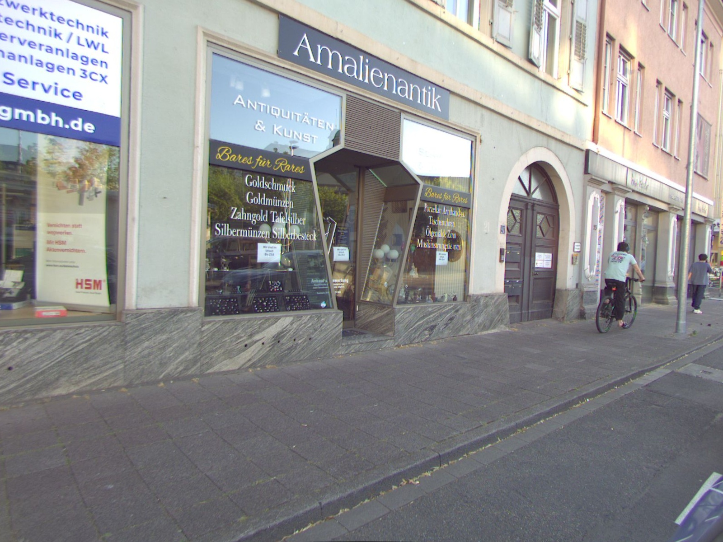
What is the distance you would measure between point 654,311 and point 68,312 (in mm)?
12729

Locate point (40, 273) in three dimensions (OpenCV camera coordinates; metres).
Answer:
(-3.13, 0.03, 4.39)

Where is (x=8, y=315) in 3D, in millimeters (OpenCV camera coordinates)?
(-2936, 358, 3760)

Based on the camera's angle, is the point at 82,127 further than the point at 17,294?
No

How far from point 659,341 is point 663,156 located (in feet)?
28.3

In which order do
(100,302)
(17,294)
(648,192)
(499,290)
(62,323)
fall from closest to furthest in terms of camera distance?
(62,323), (17,294), (100,302), (499,290), (648,192)

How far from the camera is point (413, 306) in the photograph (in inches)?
261

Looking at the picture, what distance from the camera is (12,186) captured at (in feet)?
16.3

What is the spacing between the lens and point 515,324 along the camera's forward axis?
28.7 ft

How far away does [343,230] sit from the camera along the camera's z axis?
689 centimetres

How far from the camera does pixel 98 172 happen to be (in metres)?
4.16

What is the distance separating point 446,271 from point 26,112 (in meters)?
6.24

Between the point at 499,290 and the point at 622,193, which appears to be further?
the point at 622,193

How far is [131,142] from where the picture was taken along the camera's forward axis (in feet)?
13.3

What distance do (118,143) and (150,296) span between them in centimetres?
137

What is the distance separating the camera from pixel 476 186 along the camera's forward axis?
24.8 feet

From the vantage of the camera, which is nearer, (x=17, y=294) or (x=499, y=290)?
(x=17, y=294)

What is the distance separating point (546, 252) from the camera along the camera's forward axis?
9.92m

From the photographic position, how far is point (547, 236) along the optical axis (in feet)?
32.3

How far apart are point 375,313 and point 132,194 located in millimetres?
3729

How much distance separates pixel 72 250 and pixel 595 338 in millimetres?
7900

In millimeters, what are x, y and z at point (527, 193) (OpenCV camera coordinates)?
(3407, -1534, 9173)

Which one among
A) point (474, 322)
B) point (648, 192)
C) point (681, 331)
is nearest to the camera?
point (474, 322)
